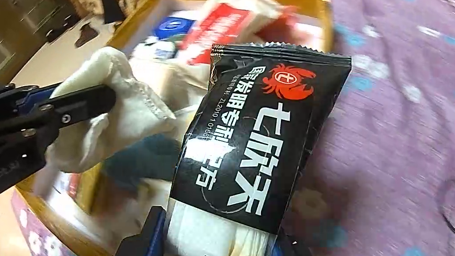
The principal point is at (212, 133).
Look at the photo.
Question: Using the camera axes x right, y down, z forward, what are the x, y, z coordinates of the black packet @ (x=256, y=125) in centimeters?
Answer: 1.9, -0.7, 10.7

